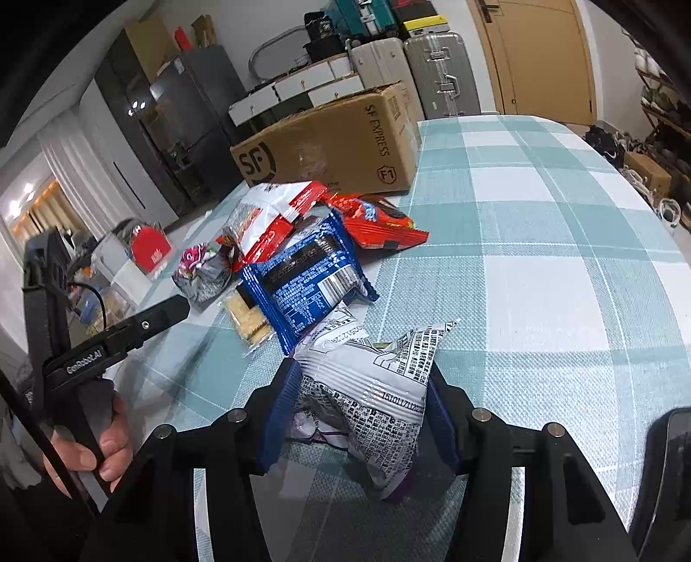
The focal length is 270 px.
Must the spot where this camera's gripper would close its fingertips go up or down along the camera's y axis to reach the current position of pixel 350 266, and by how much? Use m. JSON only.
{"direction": "up", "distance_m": 0.058}

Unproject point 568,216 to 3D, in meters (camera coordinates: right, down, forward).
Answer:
(0.197, -0.077, 0.181)

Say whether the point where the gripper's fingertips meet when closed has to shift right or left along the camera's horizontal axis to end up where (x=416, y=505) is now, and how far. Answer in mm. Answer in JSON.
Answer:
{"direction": "right", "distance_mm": 28}

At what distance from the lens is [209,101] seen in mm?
1562

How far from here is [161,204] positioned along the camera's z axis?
8.641 ft

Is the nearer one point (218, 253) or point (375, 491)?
point (375, 491)

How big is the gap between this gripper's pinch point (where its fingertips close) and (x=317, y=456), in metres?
0.059

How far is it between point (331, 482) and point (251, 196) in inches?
9.60

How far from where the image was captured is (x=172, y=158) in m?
2.139

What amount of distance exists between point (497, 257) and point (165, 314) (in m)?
0.250

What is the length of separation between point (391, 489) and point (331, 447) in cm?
4.7

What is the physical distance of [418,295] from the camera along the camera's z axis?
0.612ft

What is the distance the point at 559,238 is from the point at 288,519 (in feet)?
0.918

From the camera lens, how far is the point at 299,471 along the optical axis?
12.8 cm

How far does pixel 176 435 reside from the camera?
6.1 centimetres

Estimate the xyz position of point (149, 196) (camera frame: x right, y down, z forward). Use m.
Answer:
(-2.780, -1.356, 2.531)

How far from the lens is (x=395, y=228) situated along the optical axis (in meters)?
0.198

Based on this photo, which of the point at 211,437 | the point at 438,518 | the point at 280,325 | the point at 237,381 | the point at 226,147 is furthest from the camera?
the point at 226,147

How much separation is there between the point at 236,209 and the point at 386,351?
21.5 centimetres

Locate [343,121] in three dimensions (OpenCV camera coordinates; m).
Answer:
(-0.014, -0.180, 0.226)

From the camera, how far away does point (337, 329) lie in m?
0.125

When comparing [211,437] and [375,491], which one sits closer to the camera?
[211,437]

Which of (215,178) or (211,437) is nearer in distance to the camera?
(211,437)

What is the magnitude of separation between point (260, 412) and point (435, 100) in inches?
75.15

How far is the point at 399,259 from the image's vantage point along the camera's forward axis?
215 millimetres

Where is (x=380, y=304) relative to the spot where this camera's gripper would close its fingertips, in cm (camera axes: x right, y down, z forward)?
(1.5, -3.2, 6.4)

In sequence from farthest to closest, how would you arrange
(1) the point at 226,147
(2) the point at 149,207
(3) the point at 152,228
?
(2) the point at 149,207, (1) the point at 226,147, (3) the point at 152,228
